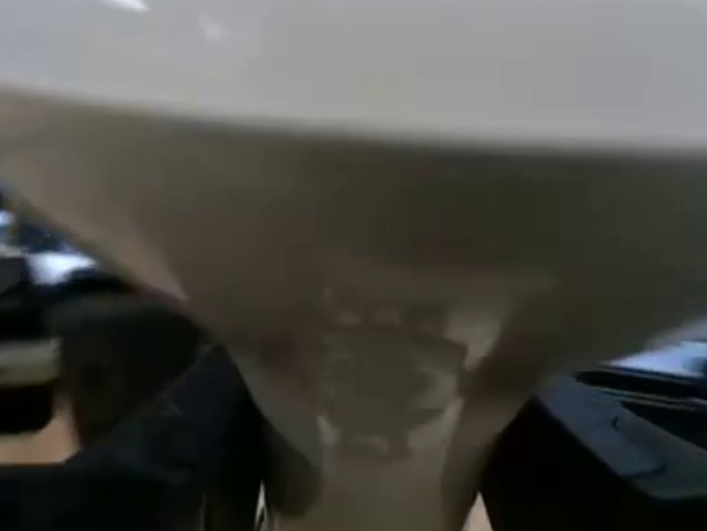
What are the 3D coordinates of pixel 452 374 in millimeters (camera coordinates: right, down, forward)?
(10, 11, 65)

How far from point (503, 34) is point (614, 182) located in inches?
0.61

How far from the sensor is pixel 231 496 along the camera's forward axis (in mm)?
68

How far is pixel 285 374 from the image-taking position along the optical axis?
68 mm

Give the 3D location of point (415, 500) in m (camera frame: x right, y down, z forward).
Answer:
(0.007, 0.029, 0.077)

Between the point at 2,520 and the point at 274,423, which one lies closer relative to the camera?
the point at 2,520

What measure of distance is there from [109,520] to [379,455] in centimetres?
3.9

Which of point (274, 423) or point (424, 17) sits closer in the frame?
point (424, 17)

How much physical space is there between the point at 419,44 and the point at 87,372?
0.122 metres

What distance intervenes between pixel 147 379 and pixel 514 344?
0.113 metres

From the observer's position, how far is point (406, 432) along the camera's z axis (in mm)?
70

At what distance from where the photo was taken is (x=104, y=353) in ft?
0.474

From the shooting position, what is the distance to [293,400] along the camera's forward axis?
70 millimetres

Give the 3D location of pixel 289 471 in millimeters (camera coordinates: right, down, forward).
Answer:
(-8, 26, 78)

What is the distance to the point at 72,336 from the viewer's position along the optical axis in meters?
0.141

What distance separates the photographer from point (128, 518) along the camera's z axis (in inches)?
1.61

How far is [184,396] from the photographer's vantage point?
76 mm

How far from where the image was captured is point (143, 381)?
0.149 metres

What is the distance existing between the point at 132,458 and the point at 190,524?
1.1cm
